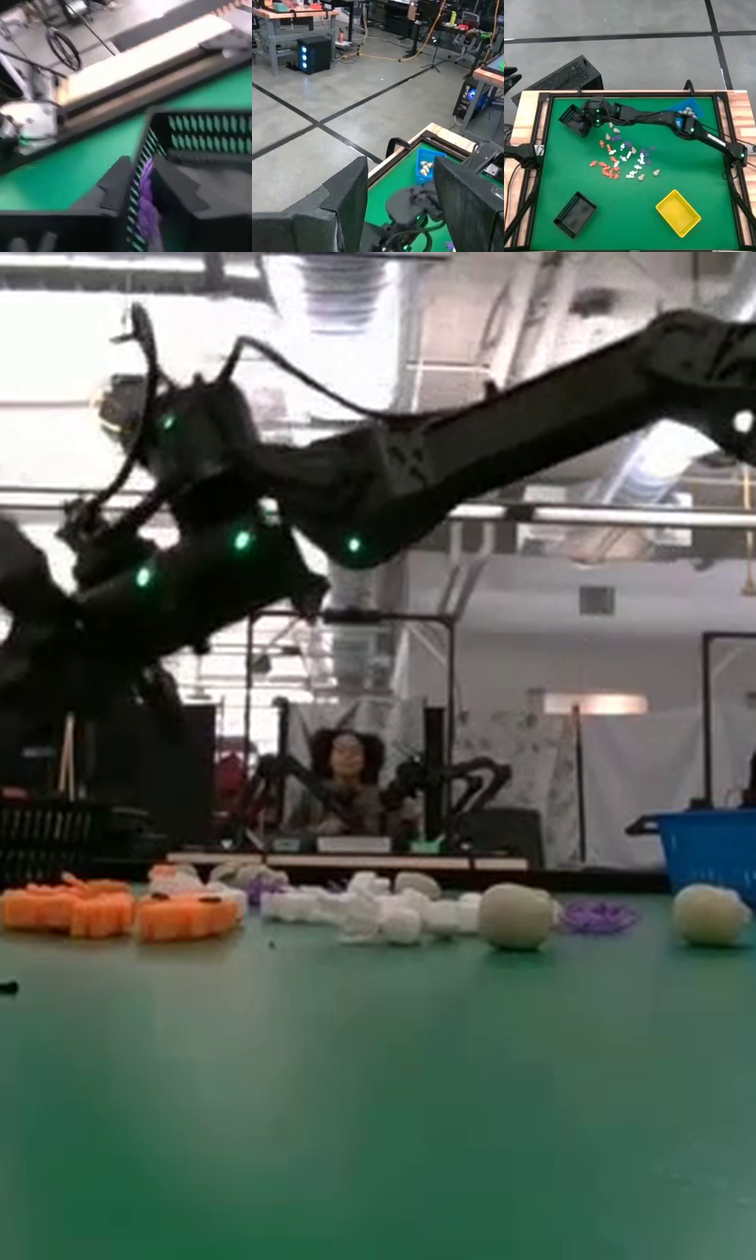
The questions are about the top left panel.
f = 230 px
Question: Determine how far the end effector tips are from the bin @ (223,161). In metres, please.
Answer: about 0.15 metres

